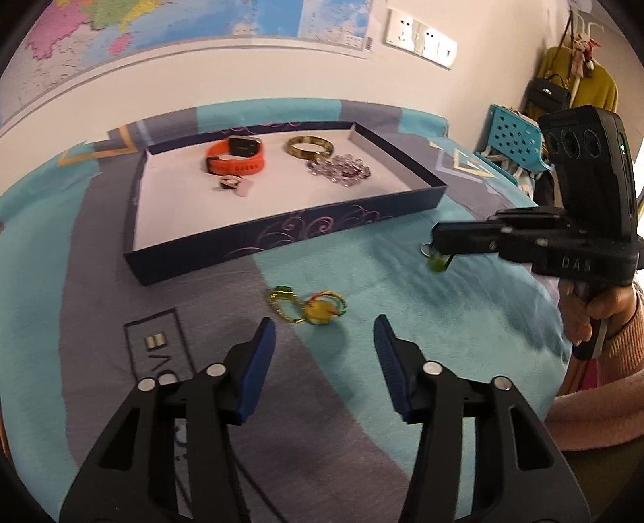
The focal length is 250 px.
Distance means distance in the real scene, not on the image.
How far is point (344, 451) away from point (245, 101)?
0.43 metres

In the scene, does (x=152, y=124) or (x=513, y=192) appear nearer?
(x=152, y=124)

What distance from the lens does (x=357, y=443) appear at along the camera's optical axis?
0.10 metres

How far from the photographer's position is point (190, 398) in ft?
0.20

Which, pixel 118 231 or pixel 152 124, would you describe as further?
pixel 152 124

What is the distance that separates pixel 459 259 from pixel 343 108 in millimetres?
352

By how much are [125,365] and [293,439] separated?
0.10m

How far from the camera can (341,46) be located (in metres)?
0.32

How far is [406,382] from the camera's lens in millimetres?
72

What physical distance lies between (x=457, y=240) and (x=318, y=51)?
38.9 centimetres

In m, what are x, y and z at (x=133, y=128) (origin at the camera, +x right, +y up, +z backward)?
(-0.267, 0.183, -0.234)

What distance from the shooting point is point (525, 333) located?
15.8 cm

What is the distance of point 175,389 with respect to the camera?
0.07m

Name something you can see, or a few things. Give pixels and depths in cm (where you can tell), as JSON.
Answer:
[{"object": "tray", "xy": [282, 237], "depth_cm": 17.4}, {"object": "small green pendant", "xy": [439, 264], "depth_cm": 16.0}, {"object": "orange watch", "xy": [236, 161], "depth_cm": 22.0}, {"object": "teal cloth", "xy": [403, 306], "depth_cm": 16.3}, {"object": "gold bangle", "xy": [310, 147]}]

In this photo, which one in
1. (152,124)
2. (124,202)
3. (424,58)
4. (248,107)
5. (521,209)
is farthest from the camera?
(424,58)

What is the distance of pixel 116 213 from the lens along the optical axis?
0.573ft

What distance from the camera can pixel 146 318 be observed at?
0.401 ft

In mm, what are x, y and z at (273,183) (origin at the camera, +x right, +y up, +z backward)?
(-50, 75, -234)
